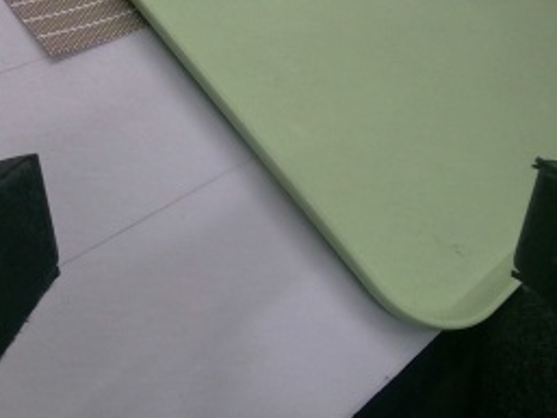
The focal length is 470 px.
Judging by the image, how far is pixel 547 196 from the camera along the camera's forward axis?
8.1cm

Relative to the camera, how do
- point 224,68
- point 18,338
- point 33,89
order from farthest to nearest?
1. point 224,68
2. point 33,89
3. point 18,338

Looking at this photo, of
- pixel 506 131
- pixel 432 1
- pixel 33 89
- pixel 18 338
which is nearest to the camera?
pixel 18 338

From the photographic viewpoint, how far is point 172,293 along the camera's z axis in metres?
0.173

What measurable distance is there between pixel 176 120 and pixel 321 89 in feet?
0.245

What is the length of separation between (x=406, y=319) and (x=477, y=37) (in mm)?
188

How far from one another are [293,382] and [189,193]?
85 mm

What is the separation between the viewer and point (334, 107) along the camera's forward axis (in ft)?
0.766

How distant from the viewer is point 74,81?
0.205 meters

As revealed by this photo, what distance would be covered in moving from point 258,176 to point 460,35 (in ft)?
0.534

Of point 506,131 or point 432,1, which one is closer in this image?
point 506,131

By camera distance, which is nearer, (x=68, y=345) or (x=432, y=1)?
(x=68, y=345)

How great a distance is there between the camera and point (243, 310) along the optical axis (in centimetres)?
17.7

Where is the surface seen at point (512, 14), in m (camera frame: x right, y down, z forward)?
(0.147, -0.123, 0.306)

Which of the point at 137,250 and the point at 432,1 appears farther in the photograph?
the point at 432,1

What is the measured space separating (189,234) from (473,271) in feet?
0.407

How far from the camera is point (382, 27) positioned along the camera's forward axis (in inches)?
10.60

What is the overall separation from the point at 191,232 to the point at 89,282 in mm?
43

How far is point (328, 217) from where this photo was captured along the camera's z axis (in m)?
0.203

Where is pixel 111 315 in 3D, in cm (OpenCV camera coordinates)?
(-6.0, 3.8, 16.4)

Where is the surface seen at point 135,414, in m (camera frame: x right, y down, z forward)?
(-0.047, 0.068, 0.151)

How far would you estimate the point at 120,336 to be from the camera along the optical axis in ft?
0.529

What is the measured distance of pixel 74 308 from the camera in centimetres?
16.2
